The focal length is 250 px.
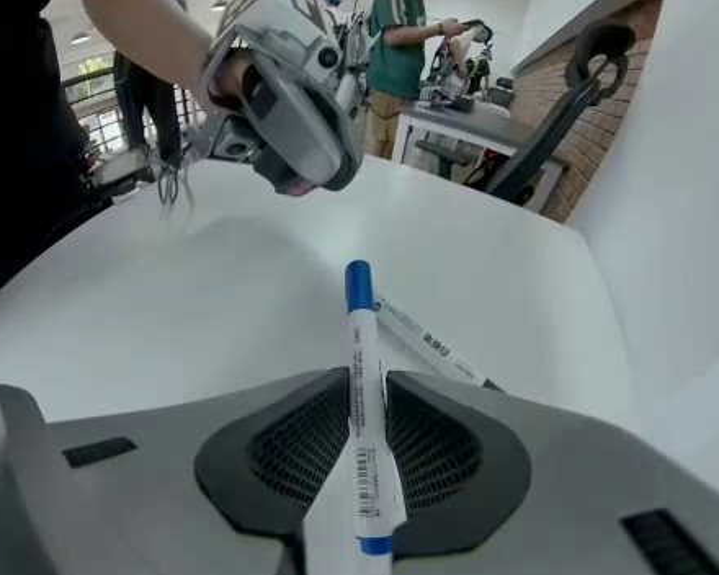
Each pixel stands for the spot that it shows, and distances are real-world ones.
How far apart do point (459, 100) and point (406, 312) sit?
4.771 feet

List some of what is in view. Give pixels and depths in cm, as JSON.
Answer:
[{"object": "blue-capped marker", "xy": [360, 391], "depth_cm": 11.6}]

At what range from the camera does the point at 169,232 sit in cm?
22.2

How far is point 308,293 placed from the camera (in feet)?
0.654

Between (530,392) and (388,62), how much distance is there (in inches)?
53.73

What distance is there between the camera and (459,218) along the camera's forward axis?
29.8cm

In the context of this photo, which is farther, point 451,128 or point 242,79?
point 451,128

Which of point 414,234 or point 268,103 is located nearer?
point 268,103

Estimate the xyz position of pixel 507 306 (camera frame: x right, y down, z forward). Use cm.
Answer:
(13.7, 2.1, 21.0)

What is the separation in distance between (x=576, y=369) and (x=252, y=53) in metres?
0.358

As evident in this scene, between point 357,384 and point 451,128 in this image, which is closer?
point 357,384

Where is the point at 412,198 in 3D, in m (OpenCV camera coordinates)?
(0.073, -0.120, 0.316)

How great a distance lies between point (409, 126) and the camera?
3.215 feet

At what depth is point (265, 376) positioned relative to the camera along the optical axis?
0.495 feet

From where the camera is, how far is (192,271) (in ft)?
0.642

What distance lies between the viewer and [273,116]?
0.125m

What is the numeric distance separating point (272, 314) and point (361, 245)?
0.363 ft

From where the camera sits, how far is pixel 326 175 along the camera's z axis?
0.132 m
